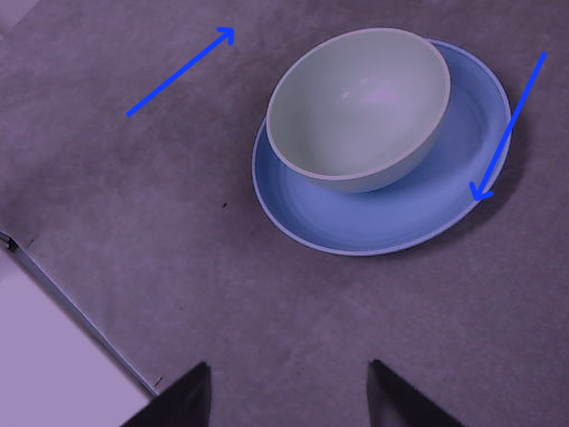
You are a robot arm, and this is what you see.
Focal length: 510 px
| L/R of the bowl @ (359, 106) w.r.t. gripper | right |
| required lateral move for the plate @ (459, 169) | right |
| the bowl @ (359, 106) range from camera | 0.419 meters |
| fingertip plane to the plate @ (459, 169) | 0.272 meters |
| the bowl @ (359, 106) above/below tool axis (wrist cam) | up by 0.036 meters |
